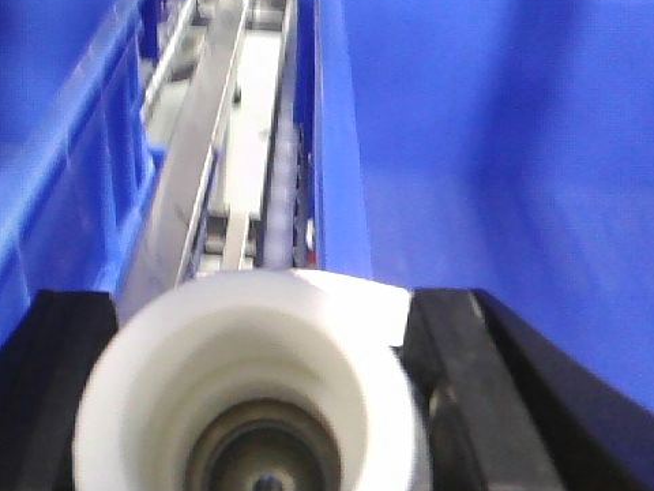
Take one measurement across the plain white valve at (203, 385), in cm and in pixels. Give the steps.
Actual size ~ 4.2 cm
Edges: (87, 385), (410, 385)
Size in the image = 410 - 87 = 323 px
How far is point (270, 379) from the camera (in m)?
0.102
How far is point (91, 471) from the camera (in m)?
0.078
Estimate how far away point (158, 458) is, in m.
0.093
